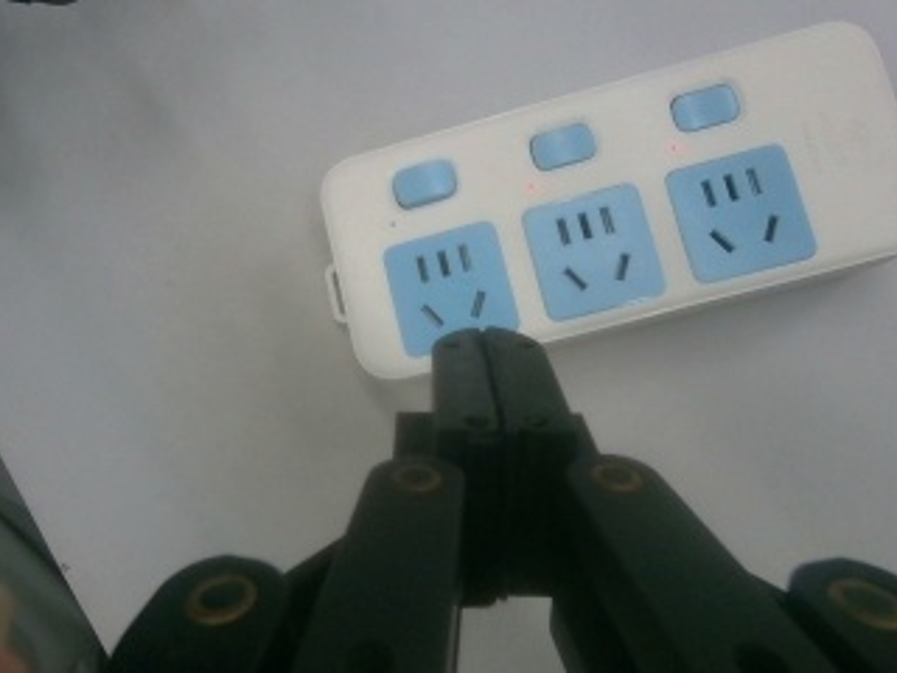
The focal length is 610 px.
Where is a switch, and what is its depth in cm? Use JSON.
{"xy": [424, 180], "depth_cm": 18.0}
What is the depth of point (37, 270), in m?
0.226
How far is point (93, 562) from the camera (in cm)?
21.4
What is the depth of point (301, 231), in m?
0.216
